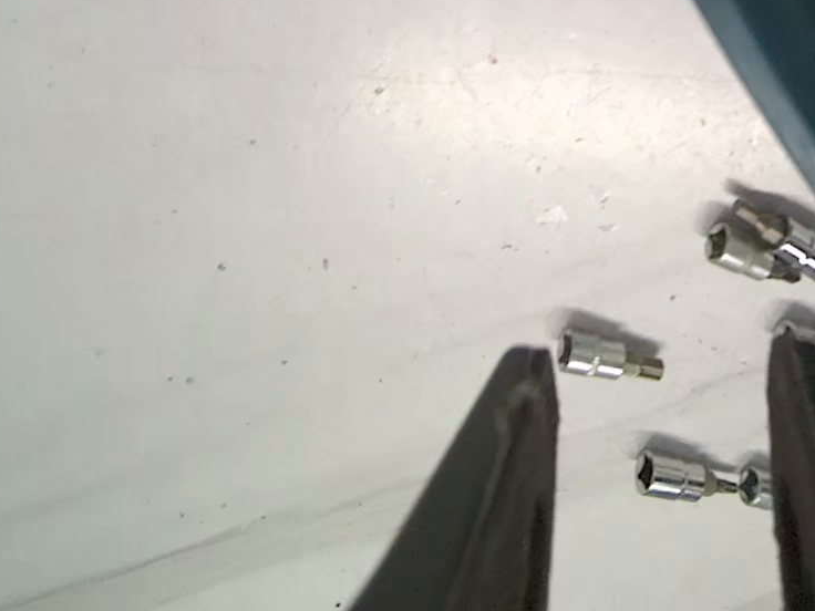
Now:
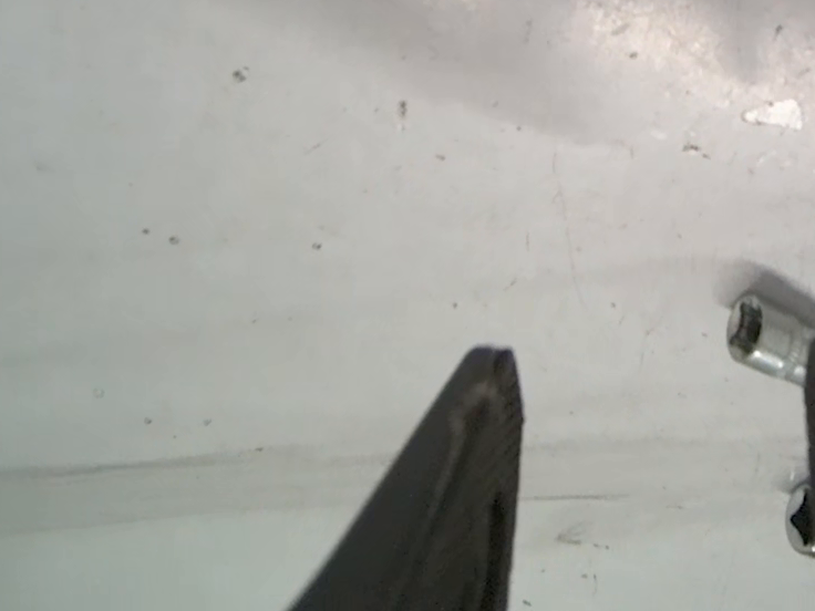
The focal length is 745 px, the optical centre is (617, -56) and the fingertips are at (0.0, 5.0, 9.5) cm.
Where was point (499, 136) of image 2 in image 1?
[388, 267]
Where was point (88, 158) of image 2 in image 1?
[128, 340]
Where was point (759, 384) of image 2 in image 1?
[594, 386]
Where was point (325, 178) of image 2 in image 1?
[283, 318]
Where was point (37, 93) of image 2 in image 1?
[93, 307]
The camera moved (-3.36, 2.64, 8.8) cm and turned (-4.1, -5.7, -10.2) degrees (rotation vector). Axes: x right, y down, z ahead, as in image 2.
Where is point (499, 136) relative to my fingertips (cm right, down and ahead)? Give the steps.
Same point in image 1: (388, 267)
Lens distortion: small
Without the rotation = (388, 267) rotated by (4.1, 5.7, 10.2) degrees = (426, 161)
Parallax in x = 426 - 499 = -73 px
Pixels from centre = 426 - 617 = -191 px
Depth = (focal length × move right - pixels from centre × move ahead) / parallax = (745 × (-3.36) - (-191) × 8.8) / (-73) = (-2503.2 - (-1680.8)) / (-73) = -822.4 / (-73) = 11.3 cm
Right of the camera ≈ -1.8 cm
Down from the camera ≈ 2.7 cm
From the fingertips = (right, down, depth) - fingertips = (-1.8, 2.7, 11.3) - (0.0, 5.0, 9.5) = (-1.8, -2.3, 1.8) cm
Between the fingers? no
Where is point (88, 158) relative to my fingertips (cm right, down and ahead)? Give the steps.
Same point in image 1: (128, 340)
Lens distortion: small
Without the rotation = (128, 340) rotated by (4.1, 5.7, 10.2) degrees = (189, 176)
Parallax in x = 189 - 88 = 101 px
Pixels from centre = 189 - 617 = -428 px
Depth = (focal length × move right - pixels from centre × move ahead) / parallax = (745 × (-3.36) - (-428) × 8.8) / 101 = (-2503.2 - (-3766.4)) / 101 = 1263.2 / 101 = 12.5 cm
Right of the camera ≈ -8.9 cm
Down from the camera ≈ 3.4 cm
From the fingertips = (right, down, depth) - fingertips = (-8.9, 3.4, 12.5) - (0.0, 5.0, 9.5) = (-8.9, -1.6, 3.0) cm
Between the fingers? no
